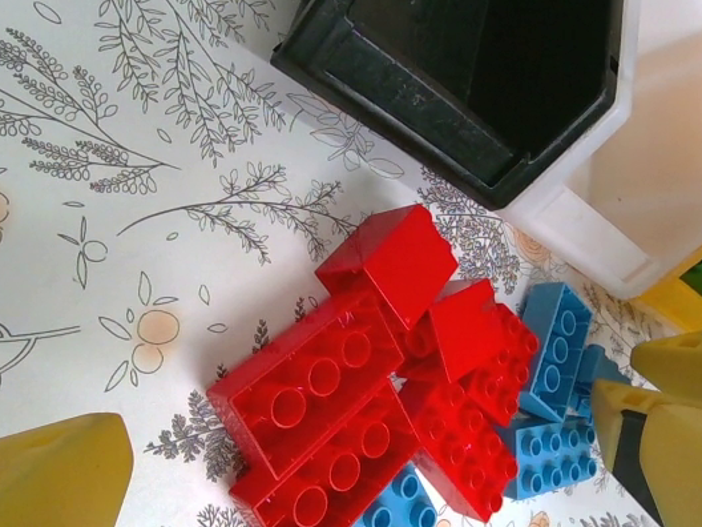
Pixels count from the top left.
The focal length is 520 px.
Give the depth of the spot at (543, 76) relative to the camera. [inches] Answer in a sentence. The camera is separated from the spot at (543, 76) by 9.0 inches.
Give the depth of the spot at (380, 121) relative to the camera. [inches] Answer in a sentence. The camera is separated from the spot at (380, 121) by 7.5 inches.
Give the depth of the spot at (158, 95) relative to the camera. [inches] Answer in a sentence. The camera is separated from the spot at (158, 95) by 6.9 inches.
